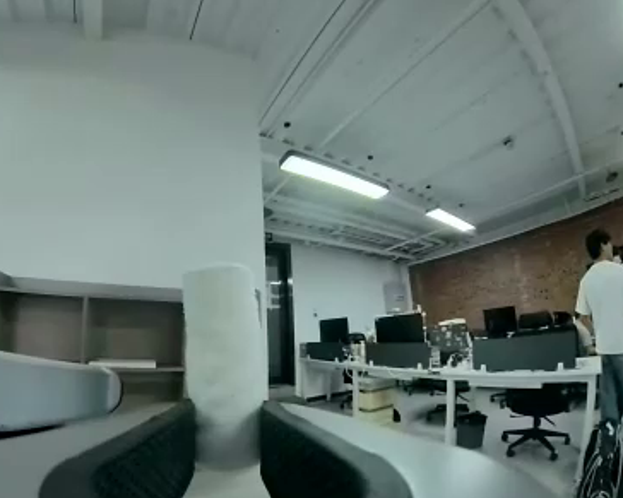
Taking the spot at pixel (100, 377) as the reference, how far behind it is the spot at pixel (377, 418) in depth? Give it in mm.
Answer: 2798
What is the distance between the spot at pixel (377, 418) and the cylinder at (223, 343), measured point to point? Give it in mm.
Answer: 3546
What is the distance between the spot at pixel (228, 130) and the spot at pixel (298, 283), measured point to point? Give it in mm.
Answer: 3489
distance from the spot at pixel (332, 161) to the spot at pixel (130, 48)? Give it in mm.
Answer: 2195
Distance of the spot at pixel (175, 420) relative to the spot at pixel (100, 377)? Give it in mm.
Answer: 51
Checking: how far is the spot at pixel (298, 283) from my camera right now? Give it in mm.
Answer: 4457
